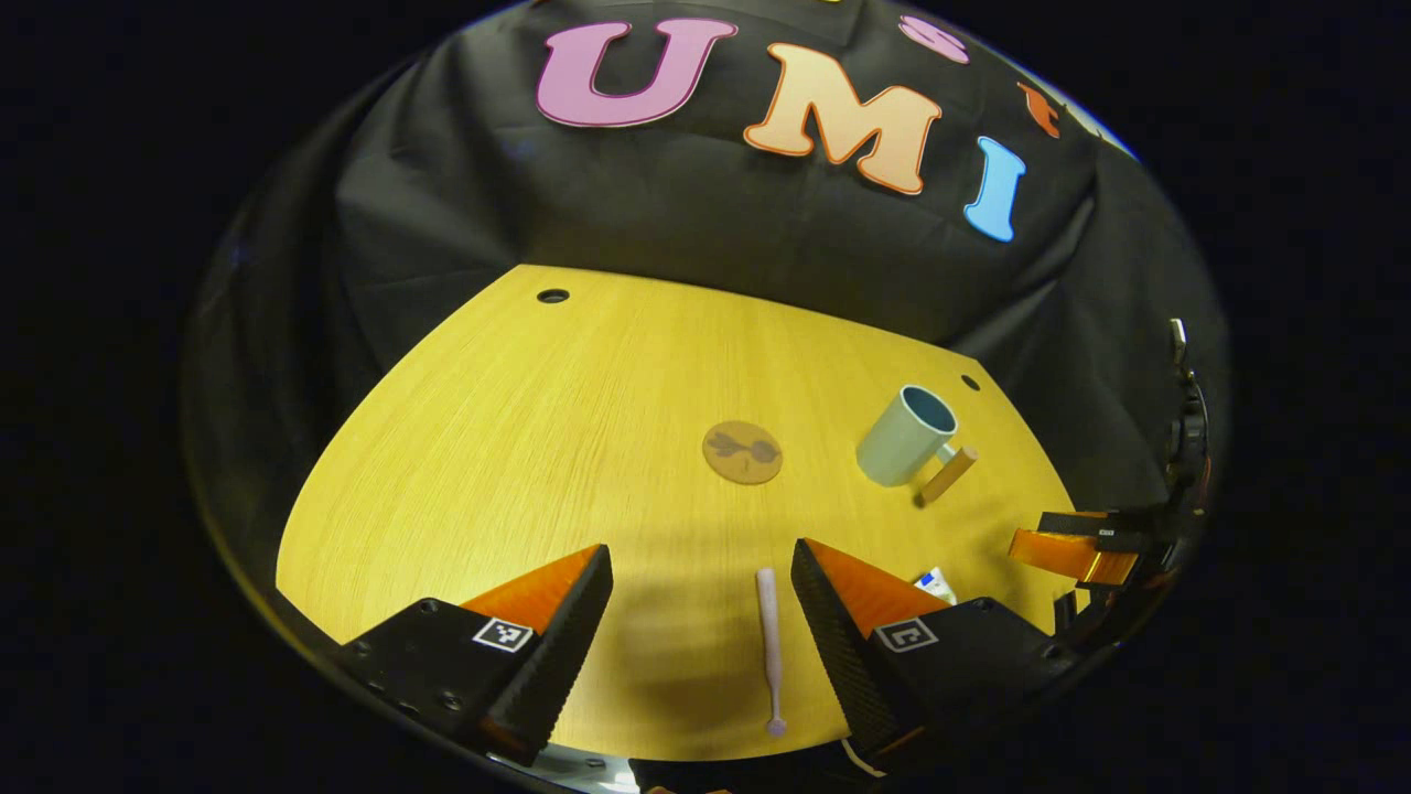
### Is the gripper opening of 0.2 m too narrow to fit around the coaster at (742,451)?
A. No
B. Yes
A

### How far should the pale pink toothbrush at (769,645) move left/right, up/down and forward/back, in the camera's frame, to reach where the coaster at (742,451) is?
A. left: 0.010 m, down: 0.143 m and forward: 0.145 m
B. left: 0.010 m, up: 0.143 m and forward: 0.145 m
B

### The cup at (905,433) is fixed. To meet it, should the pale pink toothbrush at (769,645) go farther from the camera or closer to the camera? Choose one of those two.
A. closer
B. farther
B

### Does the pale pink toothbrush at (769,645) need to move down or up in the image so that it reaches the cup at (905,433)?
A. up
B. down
A

